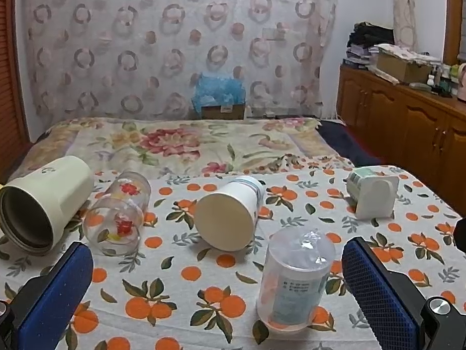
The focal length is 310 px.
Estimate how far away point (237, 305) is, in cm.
27.0
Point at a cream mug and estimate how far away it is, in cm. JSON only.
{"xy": [43, 203], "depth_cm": 28.8}
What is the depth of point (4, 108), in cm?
103.7
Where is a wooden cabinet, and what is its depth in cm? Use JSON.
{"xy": [445, 135], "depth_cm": 126.4}
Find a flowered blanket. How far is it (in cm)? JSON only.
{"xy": [194, 140], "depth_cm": 135.6}
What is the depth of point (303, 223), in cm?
38.8
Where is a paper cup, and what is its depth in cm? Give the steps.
Pixel: (229, 211)
Endpoints: (196, 203), (257, 219)
Size in pixels = √((257 − 196)² + (219 − 203)²) = 63 px
Physical size ≈ 6.9 cm
Depth = focal length × physical size ÷ size in pixels = 310 × 6.9 ÷ 63 = 34.0 cm
